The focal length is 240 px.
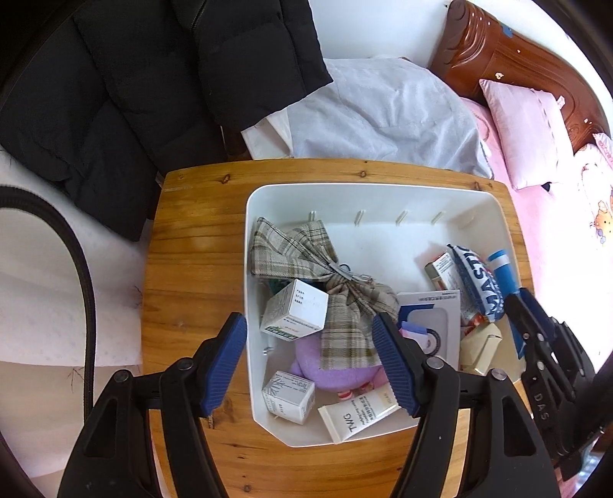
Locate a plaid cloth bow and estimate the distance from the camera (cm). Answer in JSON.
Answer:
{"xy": [306, 261], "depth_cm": 21.7}

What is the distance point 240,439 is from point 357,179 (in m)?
0.373

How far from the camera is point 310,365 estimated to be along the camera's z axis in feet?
0.623

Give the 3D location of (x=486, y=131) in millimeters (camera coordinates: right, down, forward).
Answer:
(528, -364, 468)

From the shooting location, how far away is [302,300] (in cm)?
18.0

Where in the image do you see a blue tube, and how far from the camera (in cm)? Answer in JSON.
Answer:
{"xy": [502, 268], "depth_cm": 20.5}

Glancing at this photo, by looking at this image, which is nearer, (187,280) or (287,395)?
(287,395)

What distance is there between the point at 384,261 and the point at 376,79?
1.332 feet

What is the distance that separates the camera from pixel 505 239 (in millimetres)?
204

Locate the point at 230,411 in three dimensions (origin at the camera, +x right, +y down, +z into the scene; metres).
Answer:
(-0.089, 0.181, 0.220)

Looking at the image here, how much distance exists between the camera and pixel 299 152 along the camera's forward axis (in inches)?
15.74

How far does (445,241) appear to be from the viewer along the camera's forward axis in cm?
27.7

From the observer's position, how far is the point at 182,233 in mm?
282

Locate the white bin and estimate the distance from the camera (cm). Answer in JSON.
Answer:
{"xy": [383, 191], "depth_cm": 23.1}

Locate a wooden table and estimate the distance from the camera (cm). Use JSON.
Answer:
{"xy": [191, 268], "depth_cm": 26.9}

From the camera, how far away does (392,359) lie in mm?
84

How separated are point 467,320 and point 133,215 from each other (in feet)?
1.500

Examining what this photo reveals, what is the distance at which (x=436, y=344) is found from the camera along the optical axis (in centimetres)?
18.8

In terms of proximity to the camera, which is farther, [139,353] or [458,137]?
[458,137]

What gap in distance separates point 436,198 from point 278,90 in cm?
24.4

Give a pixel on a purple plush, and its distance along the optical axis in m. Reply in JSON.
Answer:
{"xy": [329, 367], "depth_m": 0.157}

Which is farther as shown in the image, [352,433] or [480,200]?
[480,200]

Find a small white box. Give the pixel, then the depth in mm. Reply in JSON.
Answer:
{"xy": [295, 313], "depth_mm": 174}
